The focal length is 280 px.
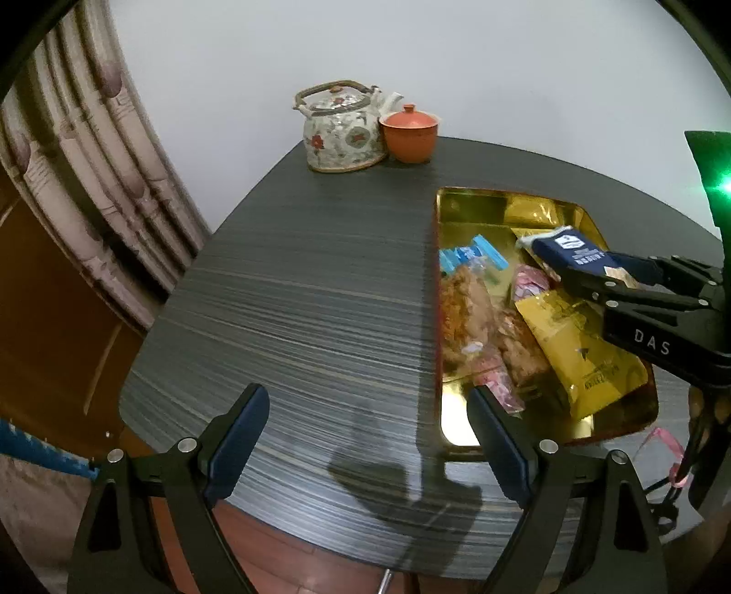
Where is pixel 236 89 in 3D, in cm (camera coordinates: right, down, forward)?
(-28.2, -47.9, 42.5)

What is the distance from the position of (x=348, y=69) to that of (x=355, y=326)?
1.523 ft

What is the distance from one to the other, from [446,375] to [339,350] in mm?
88

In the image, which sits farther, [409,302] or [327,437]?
[409,302]

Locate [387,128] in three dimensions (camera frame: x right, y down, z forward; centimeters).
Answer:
(2.9, -25.4, 33.5)

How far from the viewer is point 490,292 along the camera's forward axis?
236mm

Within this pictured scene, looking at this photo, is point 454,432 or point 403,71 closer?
point 454,432

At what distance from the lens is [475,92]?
348 mm

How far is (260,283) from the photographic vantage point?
0.28 m

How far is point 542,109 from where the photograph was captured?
1.054 ft

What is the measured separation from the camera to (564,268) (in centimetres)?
15.6

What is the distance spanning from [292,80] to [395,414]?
1.925 ft

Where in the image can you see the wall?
[502,68]

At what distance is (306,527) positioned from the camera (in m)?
0.15

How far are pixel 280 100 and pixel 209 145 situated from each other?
0.865ft

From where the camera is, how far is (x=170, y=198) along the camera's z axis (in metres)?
0.68

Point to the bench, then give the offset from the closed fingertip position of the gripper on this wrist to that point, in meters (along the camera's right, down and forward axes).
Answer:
(297, 297), offset (-0.065, -0.046, 0.133)

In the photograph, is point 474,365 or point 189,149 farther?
point 189,149

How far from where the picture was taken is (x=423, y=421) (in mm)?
187
